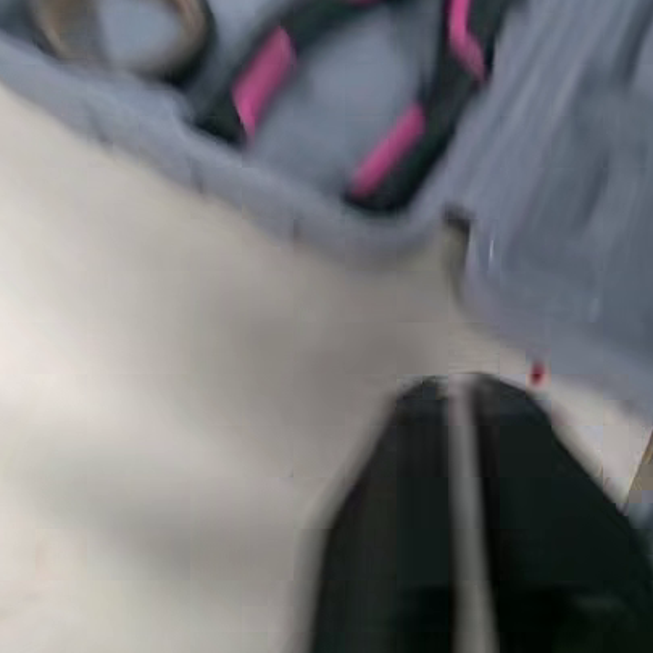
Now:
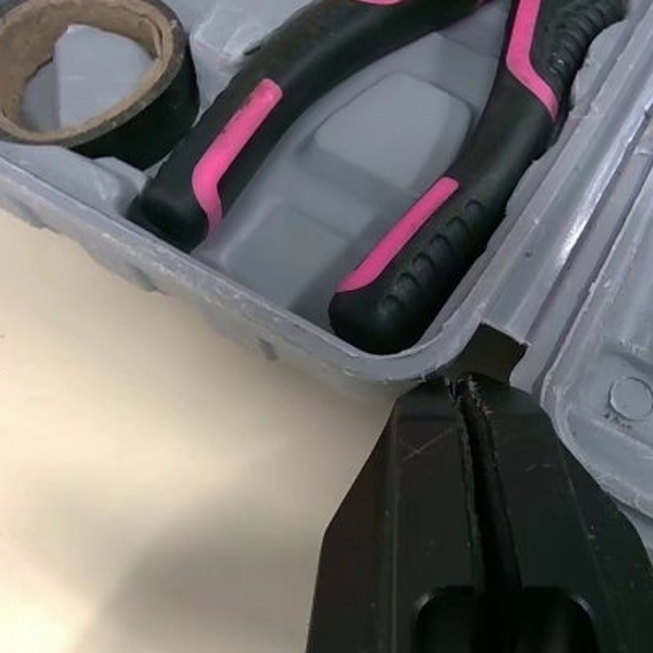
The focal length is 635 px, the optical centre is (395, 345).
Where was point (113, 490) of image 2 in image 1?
out of view
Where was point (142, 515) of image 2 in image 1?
out of view
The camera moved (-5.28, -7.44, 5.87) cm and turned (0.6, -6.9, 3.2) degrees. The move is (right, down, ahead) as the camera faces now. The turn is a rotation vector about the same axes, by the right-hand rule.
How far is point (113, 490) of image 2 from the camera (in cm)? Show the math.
In image 1: out of view, so can't triangulate
Depth by eye ≈ 10.1 cm
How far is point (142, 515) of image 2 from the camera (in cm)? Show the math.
In image 1: out of view, so can't triangulate
Depth by eye ≈ 10.0 cm
